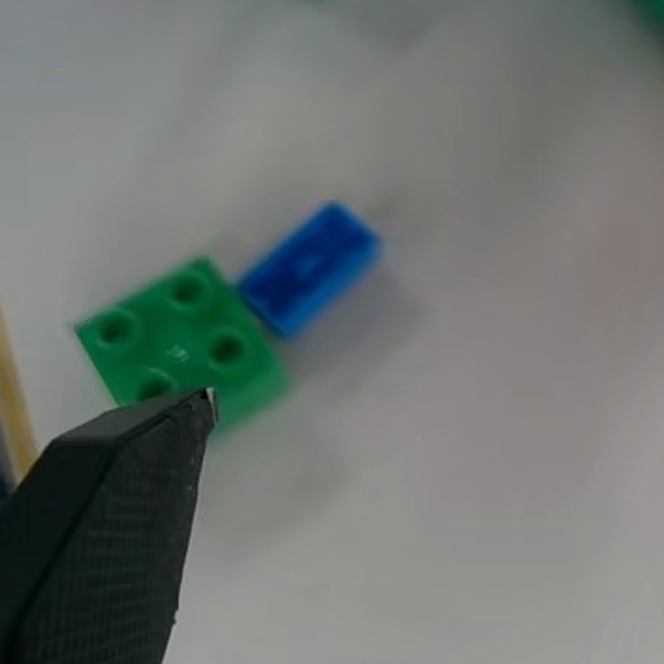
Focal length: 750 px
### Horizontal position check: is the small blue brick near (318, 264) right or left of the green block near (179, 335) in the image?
right

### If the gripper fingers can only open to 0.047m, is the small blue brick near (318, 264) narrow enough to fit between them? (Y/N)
Y

